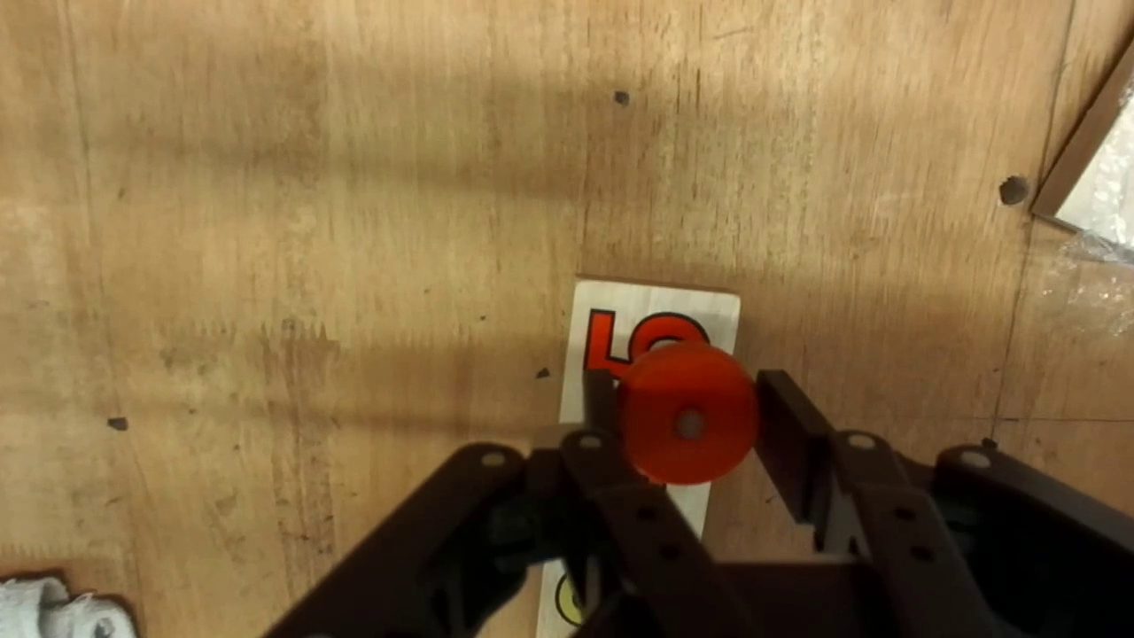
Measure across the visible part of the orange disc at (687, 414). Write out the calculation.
Real size ~ 3.7 cm
Endpoints: (677, 343), (698, 483)
Apparent size = sqrt((698 - 677)**2 + (483 - 343)**2) = 142 px
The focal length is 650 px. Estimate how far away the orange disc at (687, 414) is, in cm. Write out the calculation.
Distance = focal length * real size / apparent size = 650 * 3.7 / 142 = 16.9 cm
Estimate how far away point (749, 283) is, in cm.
21.7
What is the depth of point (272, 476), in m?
0.224
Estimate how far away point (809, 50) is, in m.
0.201
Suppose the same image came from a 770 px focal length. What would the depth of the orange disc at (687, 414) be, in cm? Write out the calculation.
Distance = focal length * real size / apparent size = 770 * 3.7 / 142 = 20.1 cm
